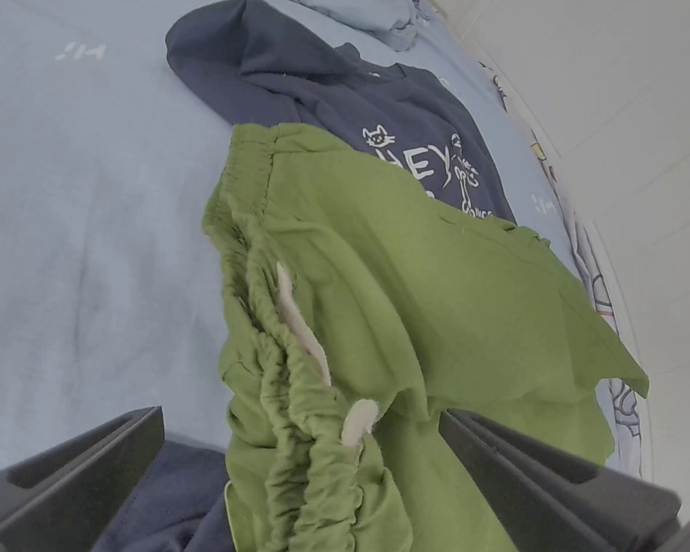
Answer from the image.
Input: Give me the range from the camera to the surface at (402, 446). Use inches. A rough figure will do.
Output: ~6 inches.
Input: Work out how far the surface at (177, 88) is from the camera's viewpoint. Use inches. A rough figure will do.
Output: ~8 inches.
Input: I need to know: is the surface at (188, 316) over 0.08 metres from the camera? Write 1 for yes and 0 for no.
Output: 1
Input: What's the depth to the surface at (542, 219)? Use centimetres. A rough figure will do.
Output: ~39 centimetres.
